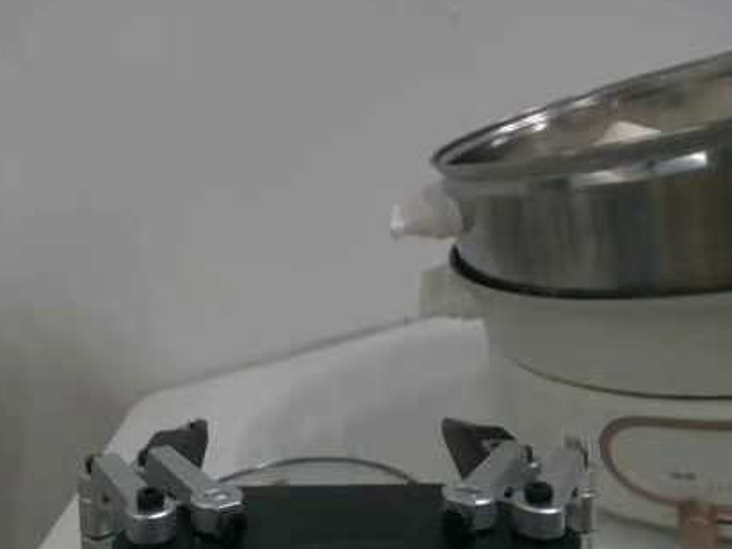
whats closer to the camera pixel (x=378, y=296) or pixel (x=492, y=280)
pixel (x=492, y=280)
the depth at pixel (x=93, y=43) in meters?
0.632 m
What depth would a depth sensor at the camera report for pixel (x=216, y=77) in meters?
0.648 m
